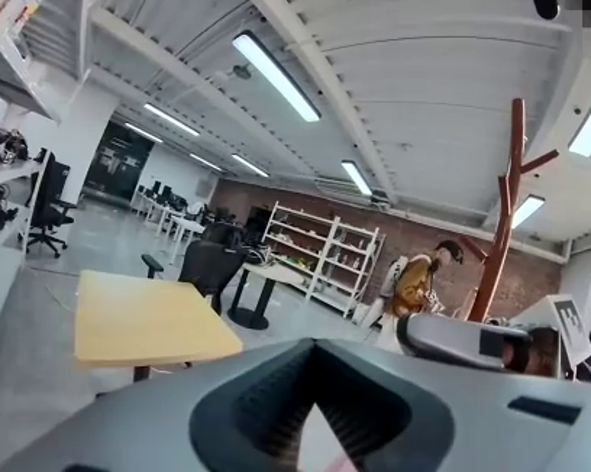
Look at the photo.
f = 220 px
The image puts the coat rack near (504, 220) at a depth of thirty-four centimetres.
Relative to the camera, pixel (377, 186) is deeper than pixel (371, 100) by two hundred twenty-two centimetres.
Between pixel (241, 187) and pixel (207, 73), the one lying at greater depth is pixel (241, 187).
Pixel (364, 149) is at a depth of two hundred ninety-seven centimetres.
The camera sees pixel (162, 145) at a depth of four hundred ninety-nine centimetres.
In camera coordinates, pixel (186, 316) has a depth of ninety-four centimetres.
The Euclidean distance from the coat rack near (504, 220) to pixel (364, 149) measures two hundred ninety-six centimetres.
